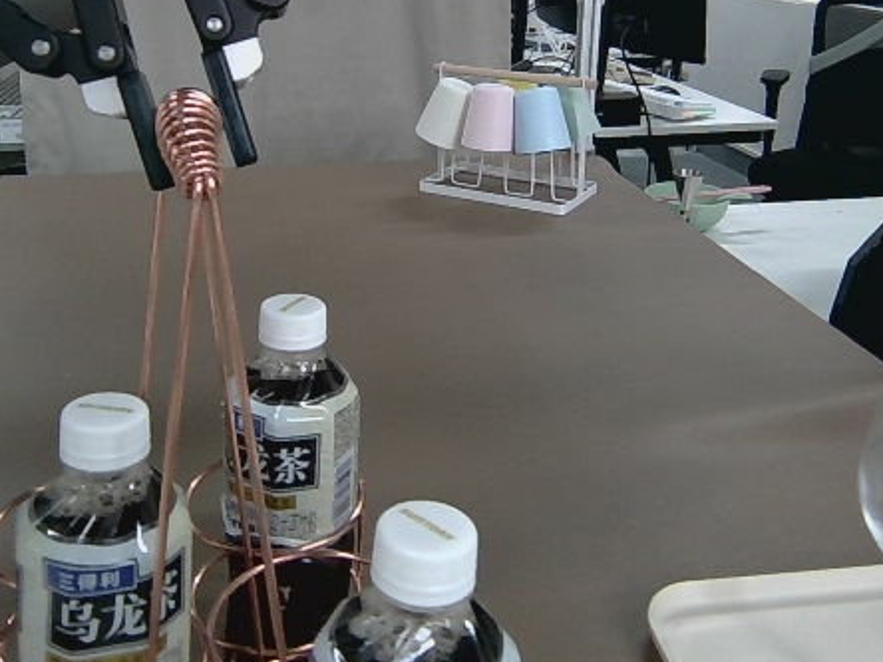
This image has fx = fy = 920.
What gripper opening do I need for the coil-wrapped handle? About 1.9 cm.
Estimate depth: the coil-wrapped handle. 28.3 cm from the camera.
